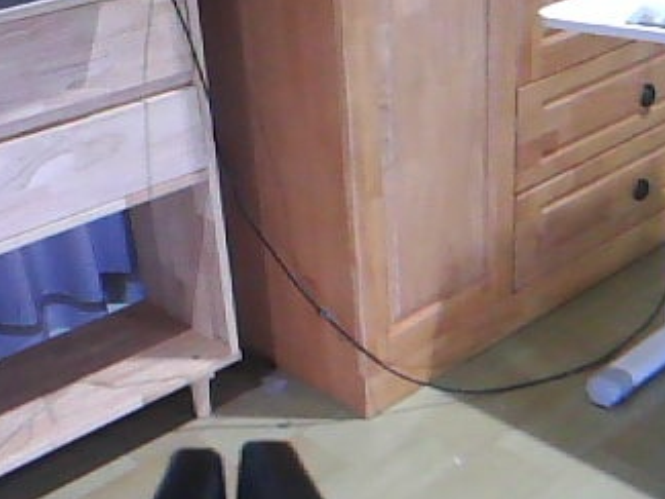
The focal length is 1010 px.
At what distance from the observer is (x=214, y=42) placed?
166.6 centimetres

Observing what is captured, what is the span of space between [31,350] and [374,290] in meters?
0.62

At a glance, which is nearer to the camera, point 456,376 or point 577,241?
point 456,376

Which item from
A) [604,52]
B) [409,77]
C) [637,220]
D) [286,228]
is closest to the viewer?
[409,77]

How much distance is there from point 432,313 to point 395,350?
0.10 meters

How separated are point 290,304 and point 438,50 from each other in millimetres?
507

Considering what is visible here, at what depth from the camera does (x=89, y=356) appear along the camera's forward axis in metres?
1.75

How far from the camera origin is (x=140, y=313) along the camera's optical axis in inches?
73.63

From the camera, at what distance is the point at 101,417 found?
5.169 feet

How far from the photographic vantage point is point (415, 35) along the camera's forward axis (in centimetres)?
155.2

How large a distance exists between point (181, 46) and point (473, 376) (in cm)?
79.2

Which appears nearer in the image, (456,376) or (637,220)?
(456,376)

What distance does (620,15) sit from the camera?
1458 mm

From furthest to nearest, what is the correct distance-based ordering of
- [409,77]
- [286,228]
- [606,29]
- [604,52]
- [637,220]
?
[637,220] → [604,52] → [286,228] → [409,77] → [606,29]

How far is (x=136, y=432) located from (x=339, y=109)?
667 mm

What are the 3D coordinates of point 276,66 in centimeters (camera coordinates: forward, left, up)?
(157.7, 8.8, 28.3)

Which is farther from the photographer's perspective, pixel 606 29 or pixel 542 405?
pixel 542 405

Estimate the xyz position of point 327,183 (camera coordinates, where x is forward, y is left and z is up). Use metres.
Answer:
(1.589, 0.008, 0.102)

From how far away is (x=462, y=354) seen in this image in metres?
1.88

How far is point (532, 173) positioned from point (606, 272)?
0.39 metres

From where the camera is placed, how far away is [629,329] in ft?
6.42

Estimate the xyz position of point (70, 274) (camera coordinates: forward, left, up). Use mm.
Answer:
(1874, 491, -46)

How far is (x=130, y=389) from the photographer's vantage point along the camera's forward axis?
1643mm
